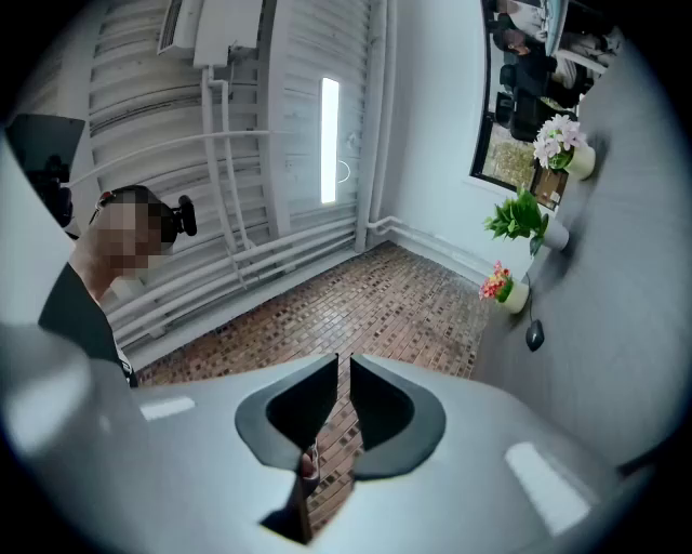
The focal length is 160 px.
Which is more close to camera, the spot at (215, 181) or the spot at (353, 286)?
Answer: The spot at (215, 181)
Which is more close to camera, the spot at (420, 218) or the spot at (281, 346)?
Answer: The spot at (281, 346)
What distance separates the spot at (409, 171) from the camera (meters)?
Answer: Approximately 2.12 meters
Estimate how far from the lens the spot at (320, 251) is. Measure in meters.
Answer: Approximately 2.10 meters
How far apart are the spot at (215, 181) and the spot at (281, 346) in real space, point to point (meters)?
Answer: Approximately 1.49 meters
